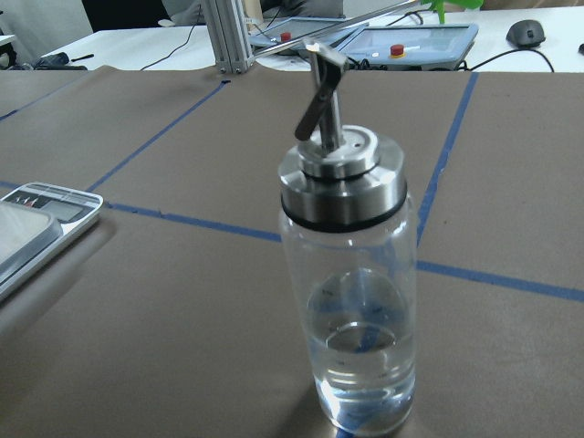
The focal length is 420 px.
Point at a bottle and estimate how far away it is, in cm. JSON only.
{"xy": [348, 214], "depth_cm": 15.5}
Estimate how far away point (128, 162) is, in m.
0.563
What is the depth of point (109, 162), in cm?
57.1
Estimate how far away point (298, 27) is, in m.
1.203
